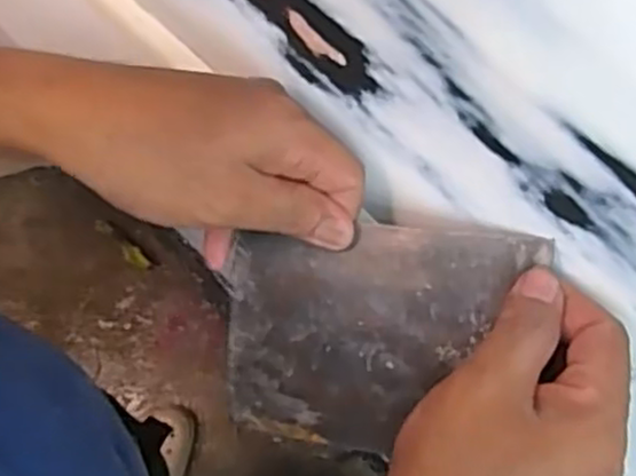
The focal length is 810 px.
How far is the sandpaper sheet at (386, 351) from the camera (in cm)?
35.0
